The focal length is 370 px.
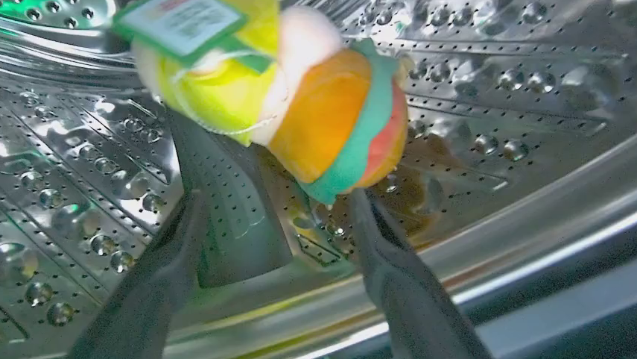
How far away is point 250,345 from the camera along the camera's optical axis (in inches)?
4.87

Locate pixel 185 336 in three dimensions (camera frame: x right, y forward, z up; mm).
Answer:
(-47, 123, -55)

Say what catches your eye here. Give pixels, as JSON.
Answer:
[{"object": "plush laundry", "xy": [327, 114]}]

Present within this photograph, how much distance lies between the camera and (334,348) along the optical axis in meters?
0.123

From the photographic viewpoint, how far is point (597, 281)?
0.110 metres

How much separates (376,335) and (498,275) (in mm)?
44

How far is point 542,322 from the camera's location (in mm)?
112

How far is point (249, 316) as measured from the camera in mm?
131

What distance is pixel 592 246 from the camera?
0.374 feet

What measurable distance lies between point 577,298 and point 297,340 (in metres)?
0.087

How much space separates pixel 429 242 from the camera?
147 mm

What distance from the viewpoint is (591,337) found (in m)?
0.106

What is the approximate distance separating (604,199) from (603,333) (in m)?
0.040

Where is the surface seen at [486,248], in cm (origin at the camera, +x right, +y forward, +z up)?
(5.8, 13.3, -2.4)
